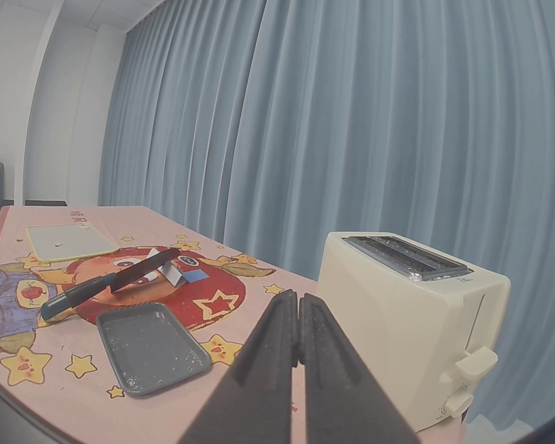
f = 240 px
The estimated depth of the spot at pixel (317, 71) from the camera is 0.964 metres.
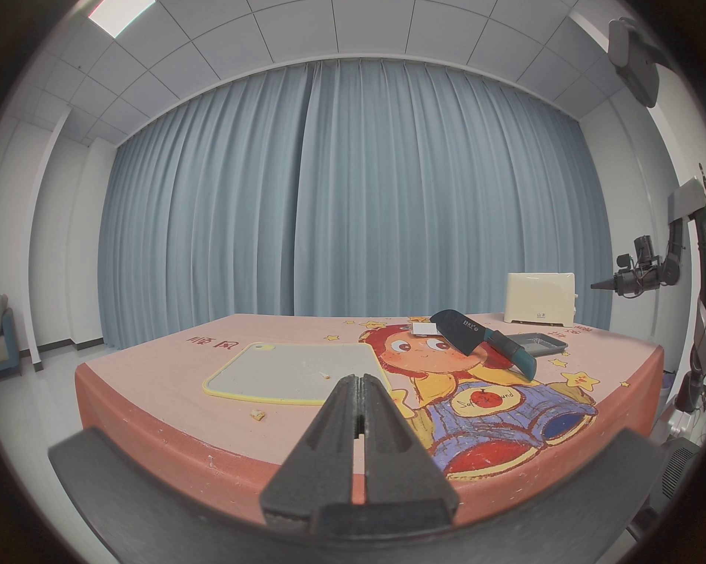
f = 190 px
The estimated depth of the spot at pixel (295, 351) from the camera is 0.354 metres.
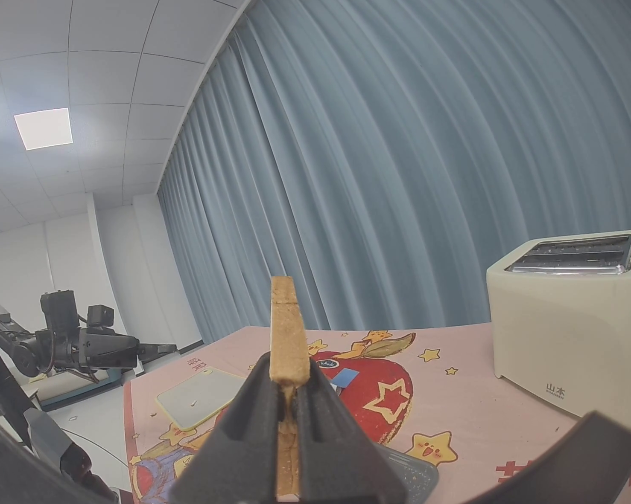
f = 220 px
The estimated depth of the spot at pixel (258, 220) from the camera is 1.534 metres.
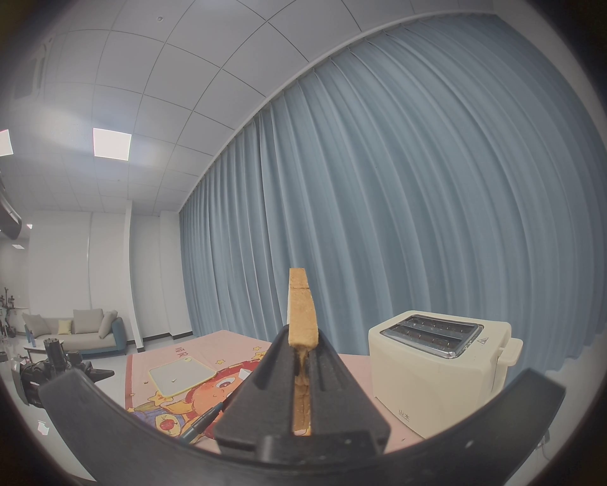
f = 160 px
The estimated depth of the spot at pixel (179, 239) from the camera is 3.313 metres.
